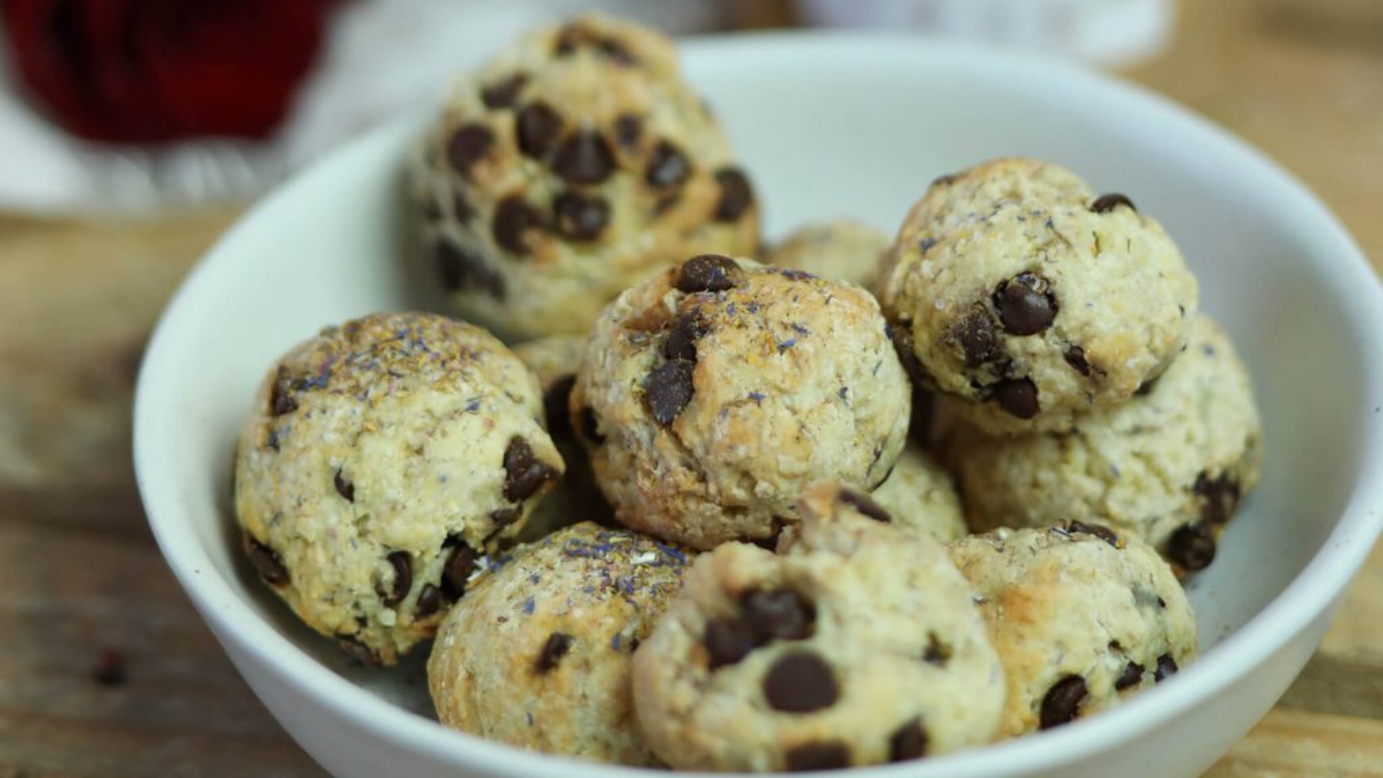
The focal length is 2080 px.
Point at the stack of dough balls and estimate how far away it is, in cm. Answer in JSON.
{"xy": [746, 445], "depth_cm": 25.1}
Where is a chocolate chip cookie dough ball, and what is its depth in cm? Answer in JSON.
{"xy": [819, 651], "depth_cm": 22.4}
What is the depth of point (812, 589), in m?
0.229
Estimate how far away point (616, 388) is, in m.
0.264
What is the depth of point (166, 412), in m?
0.286
